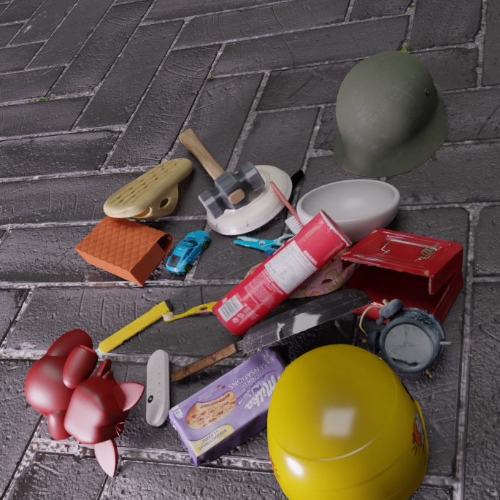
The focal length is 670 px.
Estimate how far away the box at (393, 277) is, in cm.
103.2
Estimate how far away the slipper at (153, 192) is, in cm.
135.7
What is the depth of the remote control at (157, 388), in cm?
105.7
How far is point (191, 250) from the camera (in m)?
1.235
